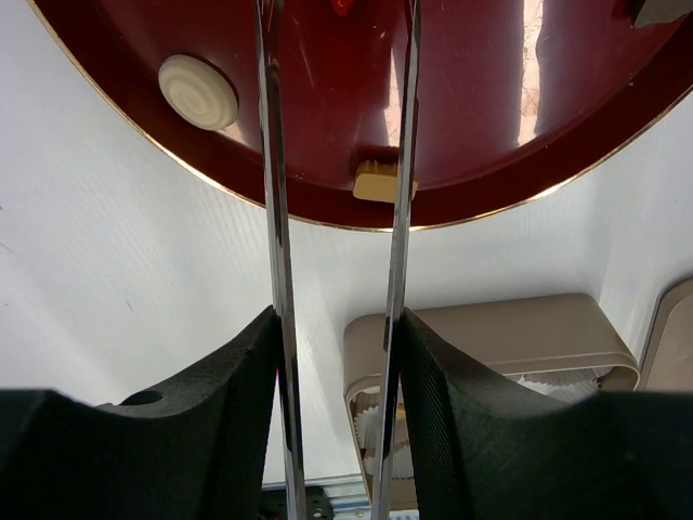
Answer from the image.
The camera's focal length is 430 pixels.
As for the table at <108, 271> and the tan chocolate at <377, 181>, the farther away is the table.
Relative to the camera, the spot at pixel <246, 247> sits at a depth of 27 cm.
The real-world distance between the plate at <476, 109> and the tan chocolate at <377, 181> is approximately 6 cm.
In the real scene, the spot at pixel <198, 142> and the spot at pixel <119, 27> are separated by 6 cm, point to point.
